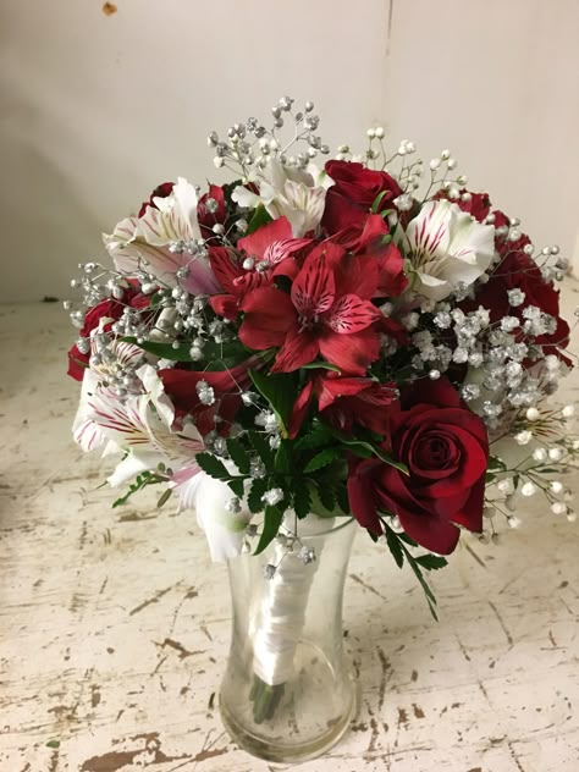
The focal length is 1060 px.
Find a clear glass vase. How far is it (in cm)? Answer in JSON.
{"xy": [291, 645], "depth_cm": 59.0}
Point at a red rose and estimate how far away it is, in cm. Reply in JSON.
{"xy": [430, 469], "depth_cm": 45.7}
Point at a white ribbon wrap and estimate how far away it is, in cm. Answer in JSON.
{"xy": [285, 605], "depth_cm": 56.6}
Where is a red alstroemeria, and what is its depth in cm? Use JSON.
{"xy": [316, 314], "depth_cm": 45.0}
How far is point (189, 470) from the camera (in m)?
0.501
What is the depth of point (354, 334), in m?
0.443
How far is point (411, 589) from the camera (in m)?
0.700
